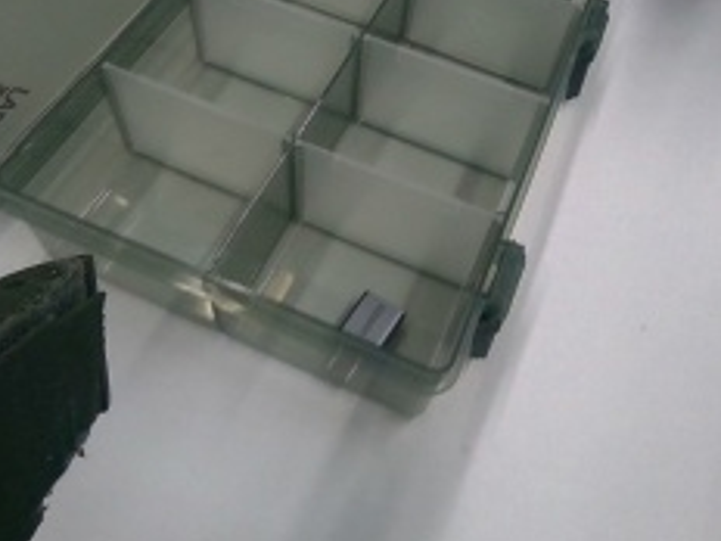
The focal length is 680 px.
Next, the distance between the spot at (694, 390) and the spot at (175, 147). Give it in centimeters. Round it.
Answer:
Approx. 18cm.
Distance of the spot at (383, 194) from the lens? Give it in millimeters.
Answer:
Approx. 194mm.
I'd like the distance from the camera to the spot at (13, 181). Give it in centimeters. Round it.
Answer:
Approx. 18cm.
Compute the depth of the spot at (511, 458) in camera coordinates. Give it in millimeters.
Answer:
Approx. 197mm.
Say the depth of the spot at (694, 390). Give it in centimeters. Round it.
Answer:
Approx. 21cm.
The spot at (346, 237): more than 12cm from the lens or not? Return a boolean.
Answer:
True
